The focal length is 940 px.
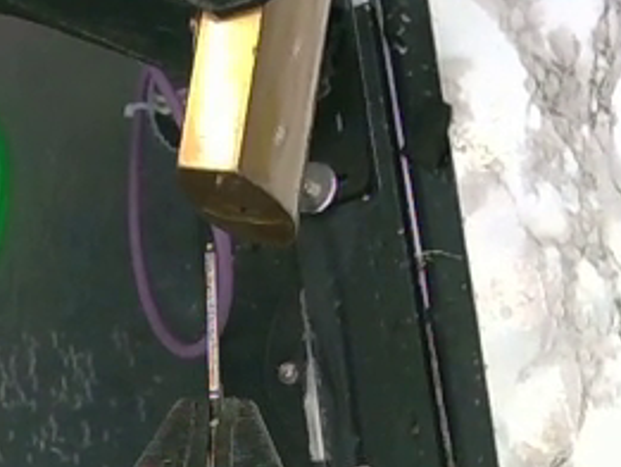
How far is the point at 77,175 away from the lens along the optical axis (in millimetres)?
601

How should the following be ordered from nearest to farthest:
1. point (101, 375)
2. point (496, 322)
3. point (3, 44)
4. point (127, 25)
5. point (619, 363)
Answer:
point (127, 25) → point (619, 363) → point (496, 322) → point (101, 375) → point (3, 44)

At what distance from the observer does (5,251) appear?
618mm

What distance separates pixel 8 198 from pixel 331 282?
25.4 cm

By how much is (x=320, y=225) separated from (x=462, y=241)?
79 mm

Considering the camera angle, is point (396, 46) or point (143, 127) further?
point (143, 127)

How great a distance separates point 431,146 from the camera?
0.502 metres

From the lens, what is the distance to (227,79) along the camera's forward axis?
0.398 ft

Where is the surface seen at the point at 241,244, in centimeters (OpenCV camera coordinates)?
(-4.0, 0.6, 53.1)

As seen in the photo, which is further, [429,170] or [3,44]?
[3,44]

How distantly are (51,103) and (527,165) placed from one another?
32.5 centimetres

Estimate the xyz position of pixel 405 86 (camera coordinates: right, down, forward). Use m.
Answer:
(0.051, -0.079, 0.516)

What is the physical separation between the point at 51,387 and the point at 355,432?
0.210 metres

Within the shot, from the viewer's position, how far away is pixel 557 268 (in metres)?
0.450

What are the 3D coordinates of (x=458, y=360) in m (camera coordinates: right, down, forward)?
(0.073, 0.064, 0.467)

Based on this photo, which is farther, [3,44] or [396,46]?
[3,44]

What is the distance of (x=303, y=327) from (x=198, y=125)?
387 millimetres

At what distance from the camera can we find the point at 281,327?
50.8 cm

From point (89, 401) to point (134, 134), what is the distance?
6.60 inches

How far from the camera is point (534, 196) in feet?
1.520

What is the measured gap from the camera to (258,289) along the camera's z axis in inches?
20.49

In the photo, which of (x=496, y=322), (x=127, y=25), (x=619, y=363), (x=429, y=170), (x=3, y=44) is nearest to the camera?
(x=127, y=25)

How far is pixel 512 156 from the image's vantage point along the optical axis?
0.473 meters
